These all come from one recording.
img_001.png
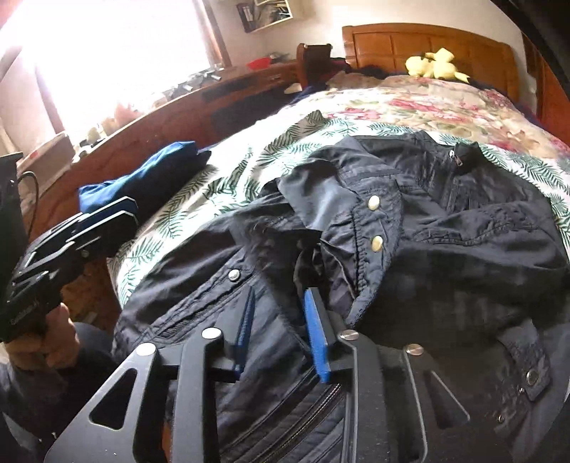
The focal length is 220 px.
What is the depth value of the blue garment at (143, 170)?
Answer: 411 millimetres
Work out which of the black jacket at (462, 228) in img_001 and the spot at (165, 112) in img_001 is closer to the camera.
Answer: the black jacket at (462, 228) in img_001
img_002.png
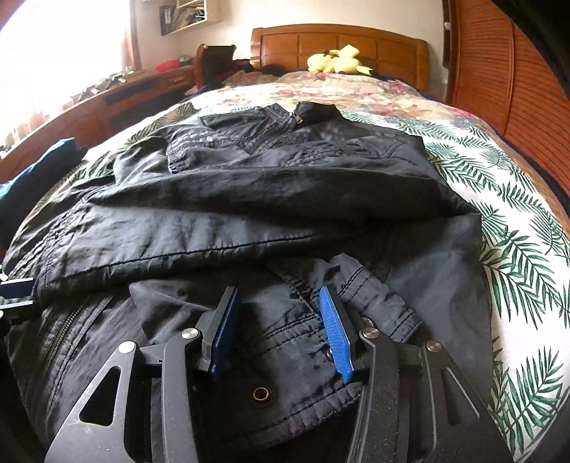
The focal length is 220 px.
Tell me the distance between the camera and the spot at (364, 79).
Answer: 1049 millimetres
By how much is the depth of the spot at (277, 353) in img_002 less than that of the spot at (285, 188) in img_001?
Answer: 234 millimetres
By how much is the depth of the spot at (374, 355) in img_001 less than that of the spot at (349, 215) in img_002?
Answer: 78 millimetres
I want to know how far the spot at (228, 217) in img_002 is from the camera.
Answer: 145 millimetres
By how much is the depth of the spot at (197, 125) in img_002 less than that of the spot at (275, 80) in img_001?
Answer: 1058 millimetres
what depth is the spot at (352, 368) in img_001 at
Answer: 62 millimetres
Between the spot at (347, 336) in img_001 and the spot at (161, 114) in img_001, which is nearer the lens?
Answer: the spot at (347, 336) in img_001
